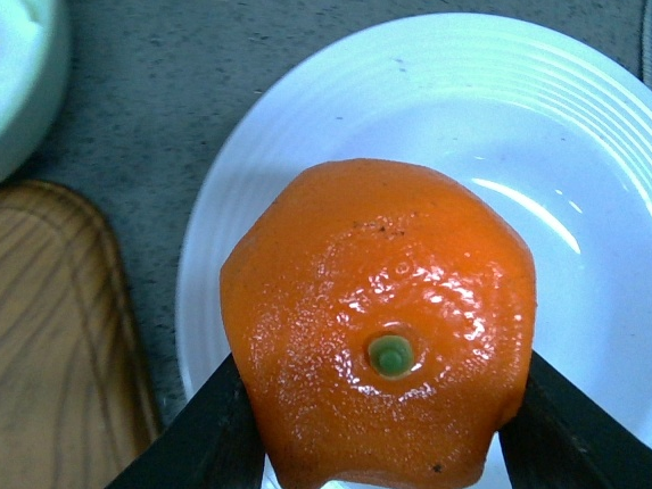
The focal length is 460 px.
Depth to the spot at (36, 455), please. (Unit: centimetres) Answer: The camera is separated from the spot at (36, 455) by 15.4 cm.
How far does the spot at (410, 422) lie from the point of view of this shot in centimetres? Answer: The spot at (410, 422) appears at a camera distance of 7.6 cm.
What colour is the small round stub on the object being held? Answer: Green
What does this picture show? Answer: A dark gripper holds a shiny orange fruit-like object with a green stub over a white plate on a dark grey speckled surface, with part of a wooden item and a pale dish at the left.
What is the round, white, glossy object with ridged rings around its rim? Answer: A plate
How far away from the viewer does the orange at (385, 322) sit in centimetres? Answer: The camera depth at the orange at (385, 322) is 7.5 cm.
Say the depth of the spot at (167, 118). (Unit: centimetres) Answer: Along the camera's viewing axis, the spot at (167, 118) is 19.1 cm out.
